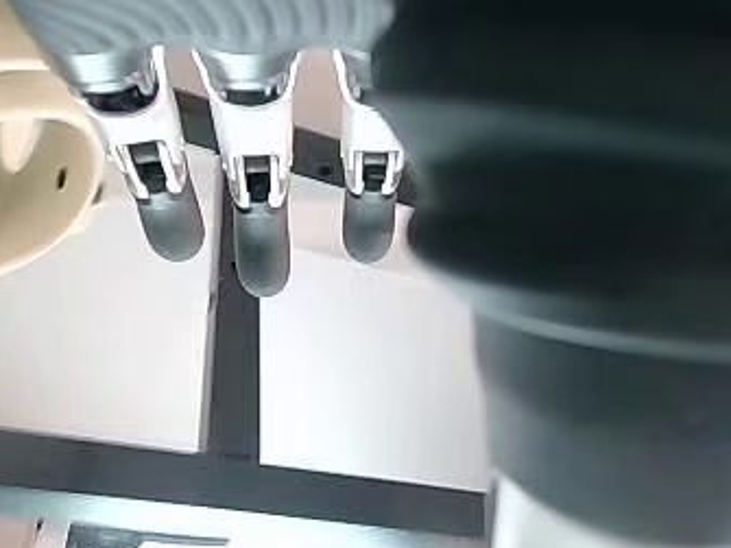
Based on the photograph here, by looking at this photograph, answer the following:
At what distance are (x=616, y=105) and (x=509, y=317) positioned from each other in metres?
0.019

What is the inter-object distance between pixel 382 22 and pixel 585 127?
2.2 centimetres

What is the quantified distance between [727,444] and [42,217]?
0.260m

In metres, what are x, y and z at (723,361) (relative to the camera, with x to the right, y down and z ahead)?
(0.029, 0.008, 0.058)

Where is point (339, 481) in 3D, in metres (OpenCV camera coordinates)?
(-0.010, 0.080, 0.246)

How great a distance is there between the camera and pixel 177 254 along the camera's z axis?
14.9cm

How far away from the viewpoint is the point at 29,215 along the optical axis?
10.20 inches

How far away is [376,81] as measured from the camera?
0.219 ft

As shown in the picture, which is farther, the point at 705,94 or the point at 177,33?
the point at 177,33

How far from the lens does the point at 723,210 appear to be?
58mm

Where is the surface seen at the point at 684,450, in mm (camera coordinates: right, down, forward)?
(28, 16, 59)

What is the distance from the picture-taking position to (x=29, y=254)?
9.88 inches

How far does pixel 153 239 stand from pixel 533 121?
10.4cm

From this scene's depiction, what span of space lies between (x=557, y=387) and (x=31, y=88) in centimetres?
22.6

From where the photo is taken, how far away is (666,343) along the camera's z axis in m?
0.058

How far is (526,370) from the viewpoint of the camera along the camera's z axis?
0.206 feet

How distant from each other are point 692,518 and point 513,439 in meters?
0.017

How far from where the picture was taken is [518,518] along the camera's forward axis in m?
0.066

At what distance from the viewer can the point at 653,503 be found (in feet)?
0.199
